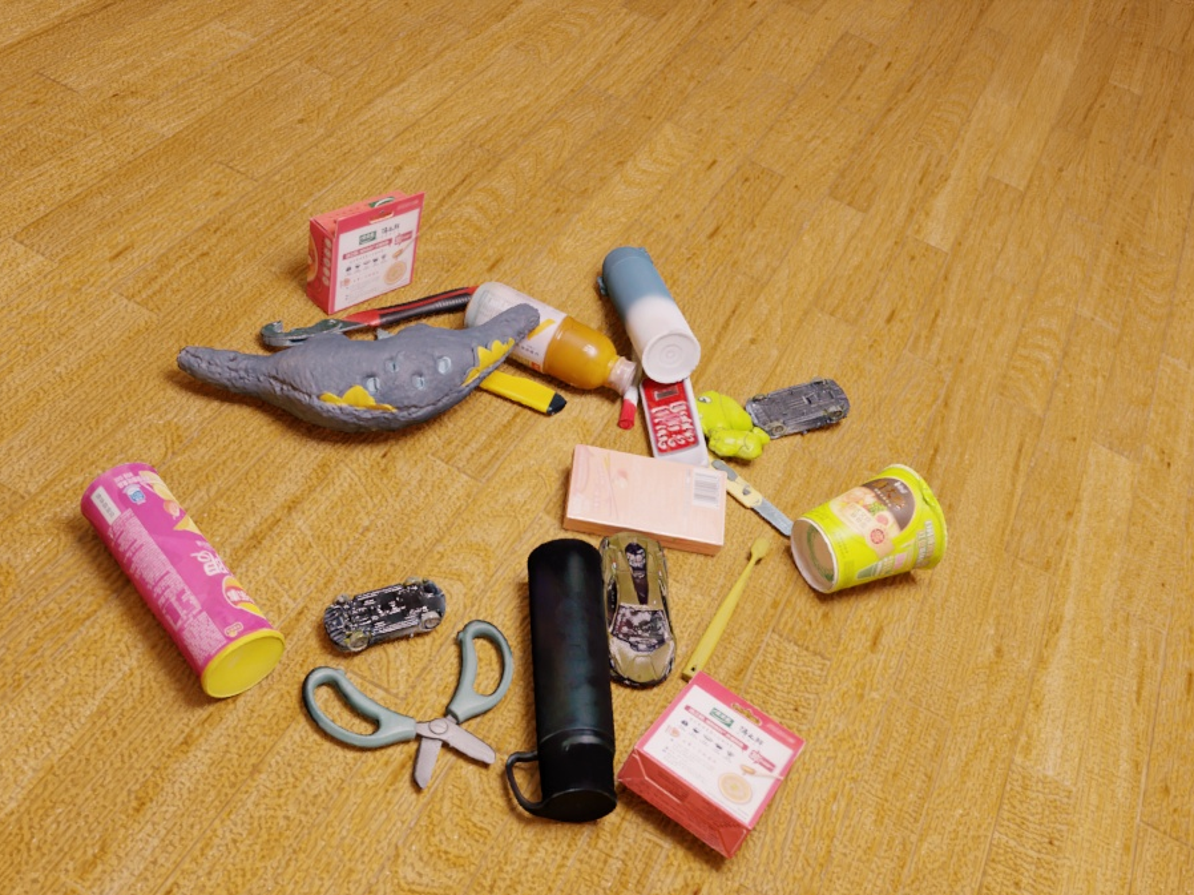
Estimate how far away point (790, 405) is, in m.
1.335
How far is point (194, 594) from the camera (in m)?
0.965
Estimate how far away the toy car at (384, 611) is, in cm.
104.7
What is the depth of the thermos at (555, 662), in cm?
103.1
